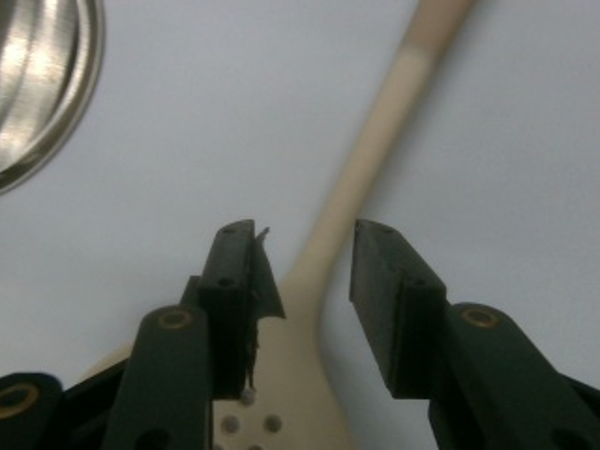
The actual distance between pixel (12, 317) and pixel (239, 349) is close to 167mm.
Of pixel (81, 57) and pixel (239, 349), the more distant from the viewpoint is pixel (81, 57).
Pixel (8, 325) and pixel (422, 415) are 187mm apart.
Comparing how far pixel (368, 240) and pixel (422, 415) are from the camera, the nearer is pixel (368, 240).
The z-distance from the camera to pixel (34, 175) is 185mm.
